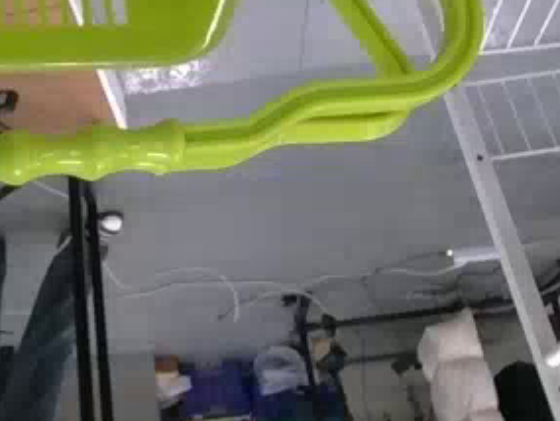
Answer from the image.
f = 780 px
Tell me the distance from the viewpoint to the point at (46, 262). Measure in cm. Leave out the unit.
239.5
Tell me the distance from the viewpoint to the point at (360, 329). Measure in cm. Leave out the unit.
339.9
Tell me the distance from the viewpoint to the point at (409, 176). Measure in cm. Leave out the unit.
241.2
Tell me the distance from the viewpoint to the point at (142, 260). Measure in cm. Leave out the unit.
259.2
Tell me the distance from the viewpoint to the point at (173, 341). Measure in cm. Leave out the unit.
326.9
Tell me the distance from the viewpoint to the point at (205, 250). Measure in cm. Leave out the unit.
259.2
